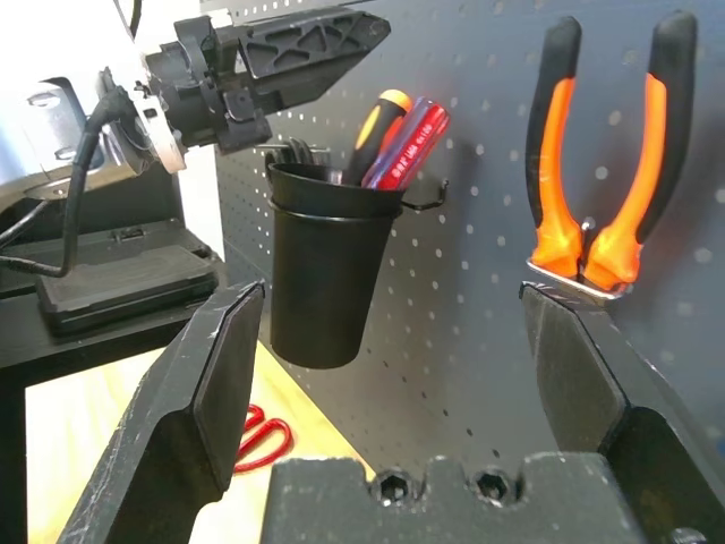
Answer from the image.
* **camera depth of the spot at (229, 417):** 10 centimeters
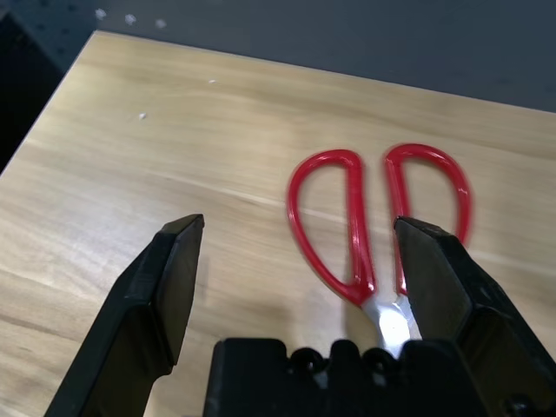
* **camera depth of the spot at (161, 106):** 23 centimeters
